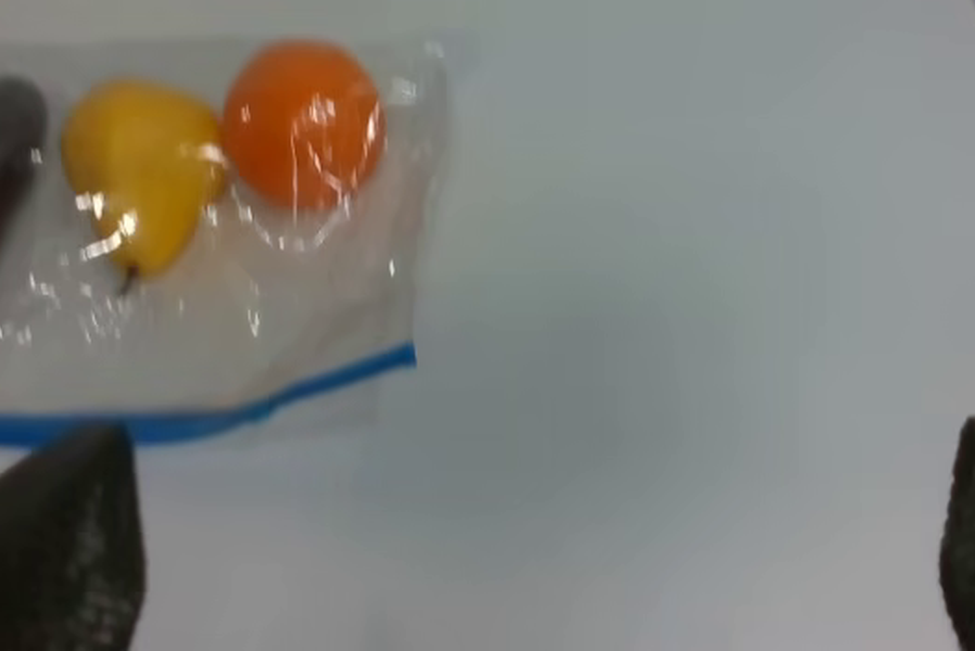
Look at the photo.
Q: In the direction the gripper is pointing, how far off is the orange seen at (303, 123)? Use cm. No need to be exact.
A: Roughly 38 centimeters ahead of the tips.
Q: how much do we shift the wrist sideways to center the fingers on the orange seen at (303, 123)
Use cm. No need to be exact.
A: 9 centimeters left.
